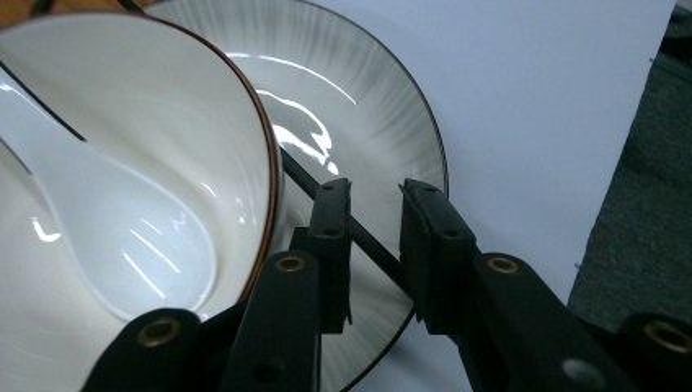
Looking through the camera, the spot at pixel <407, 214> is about 10 cm away.
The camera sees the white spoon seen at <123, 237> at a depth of 12 cm.
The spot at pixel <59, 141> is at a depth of 11 cm.
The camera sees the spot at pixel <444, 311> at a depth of 8 cm.
